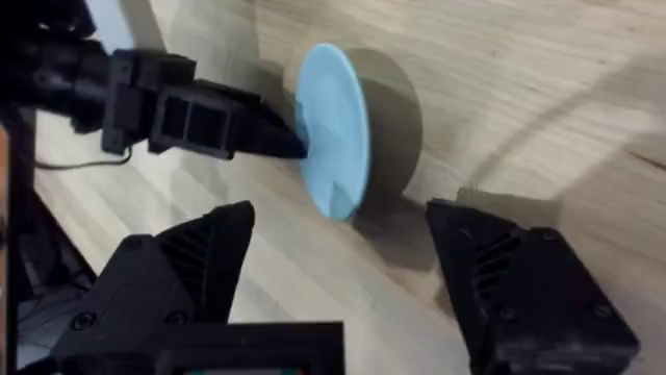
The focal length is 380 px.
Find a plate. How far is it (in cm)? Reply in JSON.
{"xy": [333, 126], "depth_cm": 25.7}
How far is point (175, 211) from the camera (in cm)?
43.1
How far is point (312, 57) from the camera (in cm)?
25.8
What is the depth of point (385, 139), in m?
0.258
